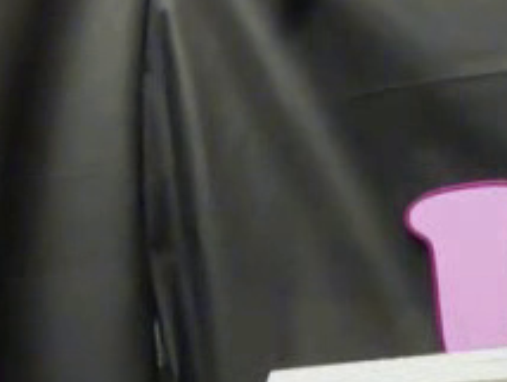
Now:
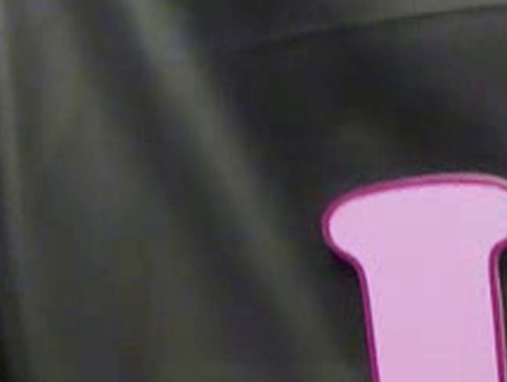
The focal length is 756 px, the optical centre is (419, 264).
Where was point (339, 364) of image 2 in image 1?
[415, 305]
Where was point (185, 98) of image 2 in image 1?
[314, 127]
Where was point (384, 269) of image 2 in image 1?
[446, 243]
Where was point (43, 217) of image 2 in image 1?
[216, 202]
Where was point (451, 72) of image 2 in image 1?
[492, 112]
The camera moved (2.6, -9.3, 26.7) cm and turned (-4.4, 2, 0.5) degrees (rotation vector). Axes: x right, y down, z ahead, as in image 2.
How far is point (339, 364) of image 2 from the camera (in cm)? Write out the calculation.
Match in image 1: (415, 305)
Lens distortion: too large to triangulate
Depth ≈ 52.4 cm
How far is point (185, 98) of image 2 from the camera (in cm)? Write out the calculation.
Match in image 1: (314, 127)
Lens distortion: too large to triangulate
Depth ≈ 52.8 cm
